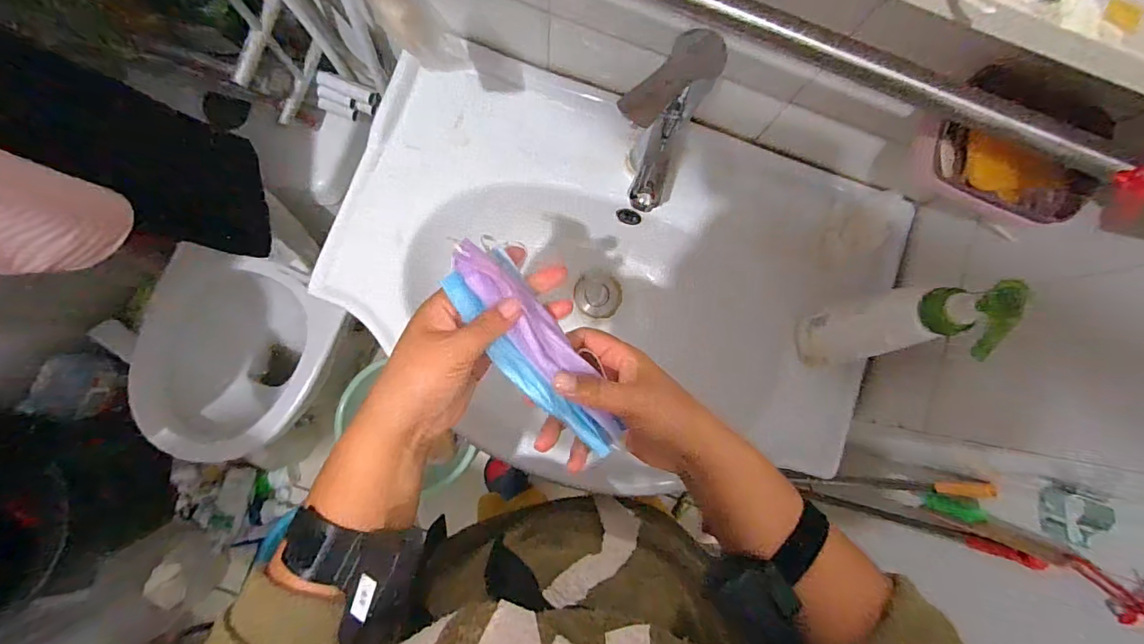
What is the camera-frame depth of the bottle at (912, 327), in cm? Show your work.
Opposite edges: (794, 337), (1021, 318)
Actual size across the view ~ 20.3 cm
Size in pixels = sqrt((1021 - 794)**2 + (337 - 318)**2) = 228 px
Focal length ~ 490 px
Distance = focal length * actual size / size in pixels = 490 * 20.3 / 228 = 43.6 cm
